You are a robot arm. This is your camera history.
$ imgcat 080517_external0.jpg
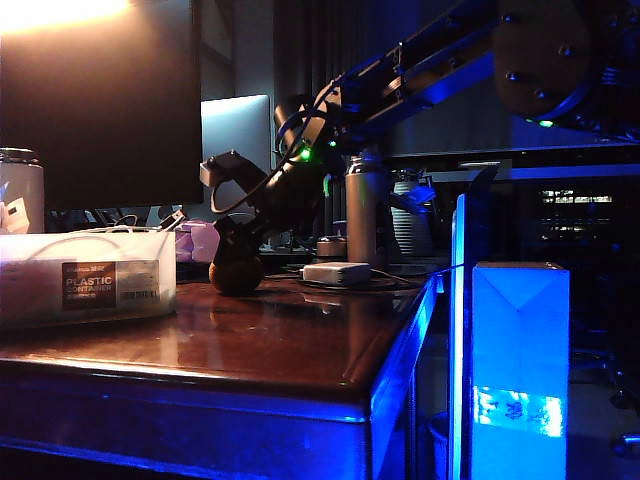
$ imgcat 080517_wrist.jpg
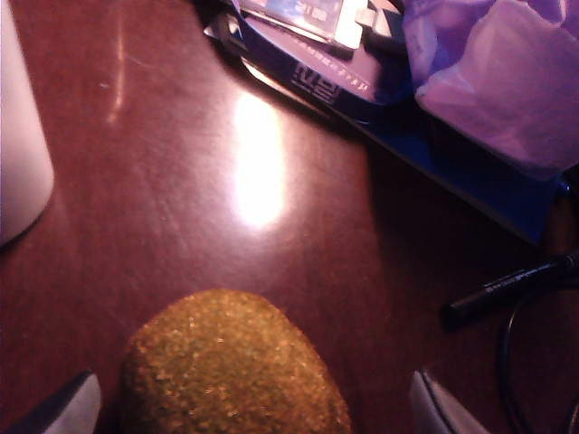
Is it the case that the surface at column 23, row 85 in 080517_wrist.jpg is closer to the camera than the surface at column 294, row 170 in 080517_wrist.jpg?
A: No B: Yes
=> B
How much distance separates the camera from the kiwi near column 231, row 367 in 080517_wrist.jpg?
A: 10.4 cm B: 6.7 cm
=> A
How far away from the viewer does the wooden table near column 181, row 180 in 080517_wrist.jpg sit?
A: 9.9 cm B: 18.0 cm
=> B
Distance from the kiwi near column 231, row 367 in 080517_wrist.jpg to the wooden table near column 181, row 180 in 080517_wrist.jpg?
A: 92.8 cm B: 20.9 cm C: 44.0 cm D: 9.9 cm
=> D
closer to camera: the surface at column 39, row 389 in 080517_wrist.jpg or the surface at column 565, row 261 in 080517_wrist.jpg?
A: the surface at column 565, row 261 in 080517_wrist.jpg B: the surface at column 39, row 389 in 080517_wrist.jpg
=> B
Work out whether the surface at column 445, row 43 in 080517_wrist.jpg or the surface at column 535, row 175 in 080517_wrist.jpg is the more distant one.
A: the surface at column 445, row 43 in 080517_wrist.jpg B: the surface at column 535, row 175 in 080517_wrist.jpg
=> B
